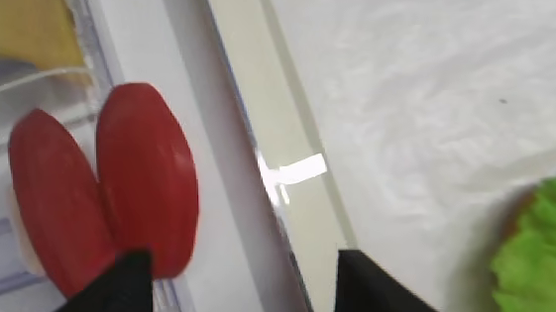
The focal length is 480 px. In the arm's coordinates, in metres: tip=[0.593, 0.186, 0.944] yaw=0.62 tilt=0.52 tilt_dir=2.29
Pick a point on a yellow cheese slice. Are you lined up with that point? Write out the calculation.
Yellow cheese slice: at (4, 7)
Spot straight below the gripper: (257, 263)
Offset right in the image ≈ -0.101 m
Offset up in the image ≈ 0.108 m
Image right, in the arm's axes = (cos(yaw), sin(yaw)) = (cos(0.62), sin(0.62)) = (0.814, 0.581)
Image up, in the arm's axes = (-sin(yaw), cos(yaw)) = (-0.581, 0.814)
Move = offset right · image right + offset up · image up = -0.101 · (0.814, 0.581) + 0.108 · (-0.581, 0.814) = (-0.145, 0.029) m
New position = tip + move = (0.593, 0.186) + (-0.145, 0.029) = (0.448, 0.215) m
Distance to move = √((-0.145)² + 0.029²) = 0.148 m
Lined up (within 0.02 m)? 0.148 ≥ 0.02, so no
